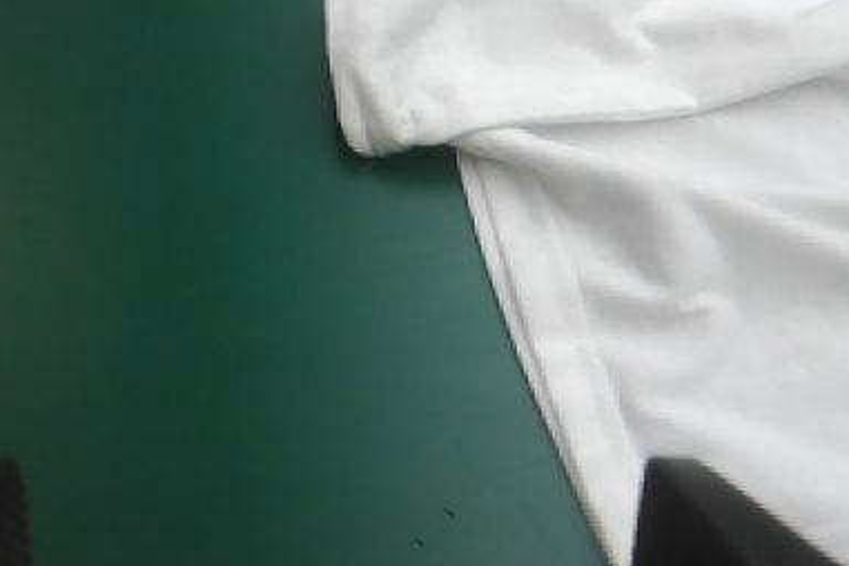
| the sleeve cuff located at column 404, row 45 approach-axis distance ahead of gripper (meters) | 0.324 |
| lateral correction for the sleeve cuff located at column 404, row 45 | right |
